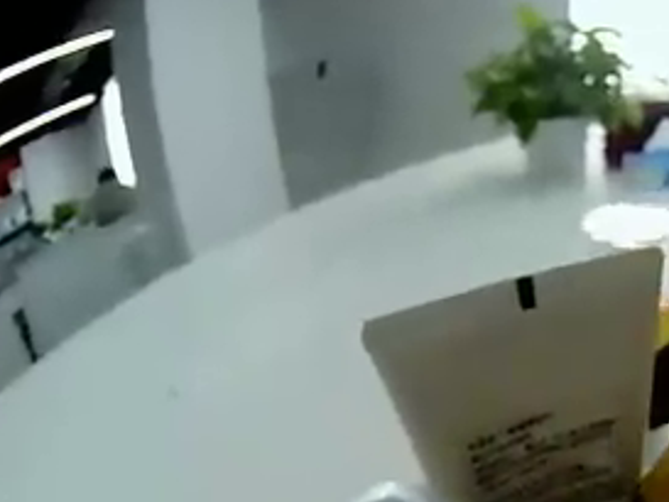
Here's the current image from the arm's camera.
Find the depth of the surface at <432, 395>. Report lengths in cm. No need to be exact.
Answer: Looks like 9 cm.
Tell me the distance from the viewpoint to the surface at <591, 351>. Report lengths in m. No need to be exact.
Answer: 0.09 m, roughly.
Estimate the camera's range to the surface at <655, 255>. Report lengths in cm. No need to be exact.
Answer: That's 8 cm.
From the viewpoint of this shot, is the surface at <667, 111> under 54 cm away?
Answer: no
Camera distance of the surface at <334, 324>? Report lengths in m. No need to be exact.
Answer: I'd say 0.57 m.
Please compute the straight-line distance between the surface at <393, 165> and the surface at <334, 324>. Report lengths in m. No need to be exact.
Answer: They're about 2.63 m apart.
